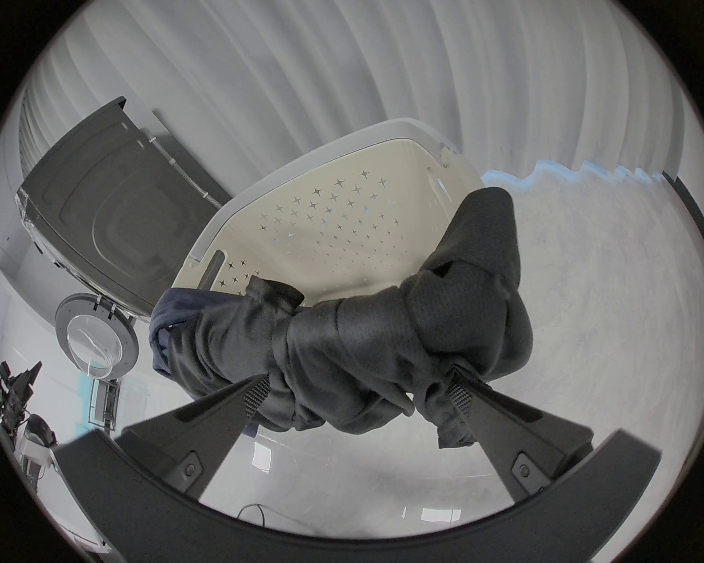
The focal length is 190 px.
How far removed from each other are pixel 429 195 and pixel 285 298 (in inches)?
8.06

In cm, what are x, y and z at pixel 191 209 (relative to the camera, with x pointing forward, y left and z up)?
(44.7, 48.5, 21.7)

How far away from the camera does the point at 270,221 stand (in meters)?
0.339

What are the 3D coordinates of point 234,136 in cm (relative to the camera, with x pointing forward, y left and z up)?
(50.9, 42.4, 51.8)

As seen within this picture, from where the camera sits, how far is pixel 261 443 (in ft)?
1.278

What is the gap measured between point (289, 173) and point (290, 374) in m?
0.280

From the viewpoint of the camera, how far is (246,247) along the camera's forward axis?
0.360m

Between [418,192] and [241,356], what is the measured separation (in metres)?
0.282

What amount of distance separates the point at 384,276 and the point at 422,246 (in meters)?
0.138

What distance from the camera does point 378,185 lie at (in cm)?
26.7

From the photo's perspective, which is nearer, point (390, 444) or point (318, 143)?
point (390, 444)

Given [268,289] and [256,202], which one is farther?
[256,202]

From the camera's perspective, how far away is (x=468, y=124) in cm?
37.6

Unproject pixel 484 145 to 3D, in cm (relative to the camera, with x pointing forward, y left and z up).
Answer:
(42.6, -39.9, 40.9)

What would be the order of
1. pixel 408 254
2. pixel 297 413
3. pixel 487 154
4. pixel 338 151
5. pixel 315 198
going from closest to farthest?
1. pixel 297 413
2. pixel 338 151
3. pixel 315 198
4. pixel 408 254
5. pixel 487 154

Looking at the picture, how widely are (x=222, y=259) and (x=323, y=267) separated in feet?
0.735

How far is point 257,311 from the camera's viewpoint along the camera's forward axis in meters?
0.134

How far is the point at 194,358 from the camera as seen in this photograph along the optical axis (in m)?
0.135

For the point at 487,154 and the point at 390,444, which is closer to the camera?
the point at 390,444

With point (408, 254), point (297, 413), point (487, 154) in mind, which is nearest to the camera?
point (297, 413)

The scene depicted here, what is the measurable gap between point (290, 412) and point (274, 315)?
89 mm

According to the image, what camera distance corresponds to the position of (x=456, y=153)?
113 mm

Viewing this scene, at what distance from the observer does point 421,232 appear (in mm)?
322
